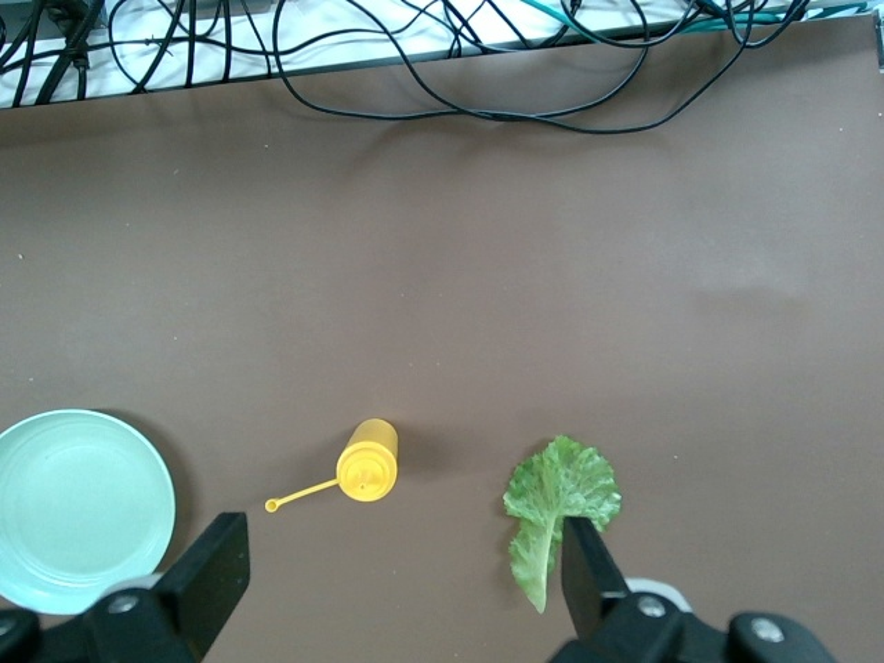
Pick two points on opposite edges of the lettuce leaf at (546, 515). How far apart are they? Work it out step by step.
True size: about 14.8 cm
Edges: (511, 563), (597, 450)
Apparent size = sqrt((597 - 511)^2 + (563 - 450)^2) = 142 px
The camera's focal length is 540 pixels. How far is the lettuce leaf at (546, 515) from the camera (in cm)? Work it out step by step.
Distance = focal length * true size / apparent size = 540 * 14.8 / 142 = 56.3 cm
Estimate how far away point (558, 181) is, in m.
0.580
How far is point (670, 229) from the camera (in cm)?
58.7
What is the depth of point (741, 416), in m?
0.588
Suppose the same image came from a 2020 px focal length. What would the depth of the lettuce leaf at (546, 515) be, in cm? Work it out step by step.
Distance = focal length * true size / apparent size = 2020 * 14.8 / 142 = 210.5 cm
